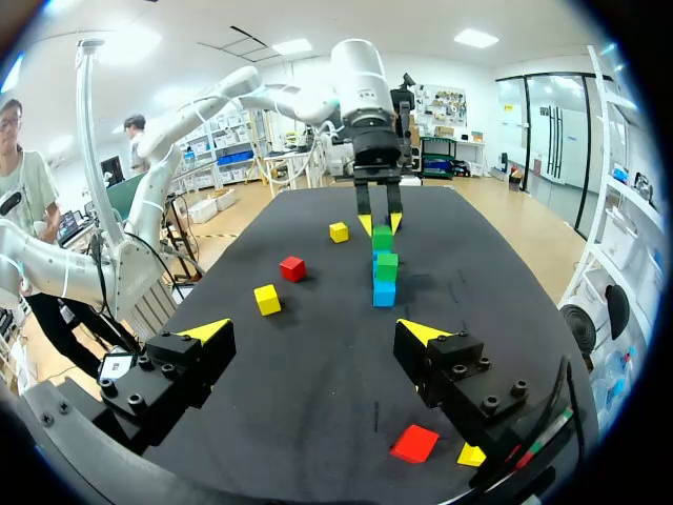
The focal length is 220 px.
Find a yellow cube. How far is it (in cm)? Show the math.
Pixel: (265, 295)
Edge pixels: (263, 286), (272, 313)
Size in pixels = sqrt((272 - 263)^2 + (313 - 286)^2) = 28 px
Real size ≈ 4.2 cm
Depth = focal length * real size / size in pixels = 220 * 4.2 / 28 = 33.0 cm
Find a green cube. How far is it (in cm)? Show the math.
Pixel: (386, 262)
Edge pixels: (386, 254), (386, 281)
Size in pixels = 281 - 254 = 27 px
Real size ≈ 3.9 cm
Depth = focal length * real size / size in pixels = 220 * 3.9 / 27 = 31.8 cm
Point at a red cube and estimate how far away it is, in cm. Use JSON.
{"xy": [292, 268], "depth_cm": 36.5}
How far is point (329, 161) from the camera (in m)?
4.099
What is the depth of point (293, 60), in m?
3.365
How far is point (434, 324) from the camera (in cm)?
26.1
